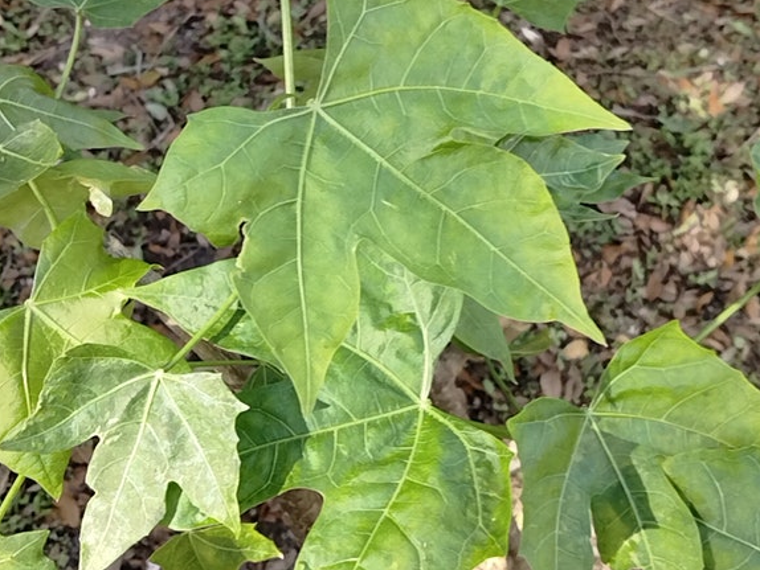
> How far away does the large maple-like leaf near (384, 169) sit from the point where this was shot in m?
Somewhere near 0.710 meters.
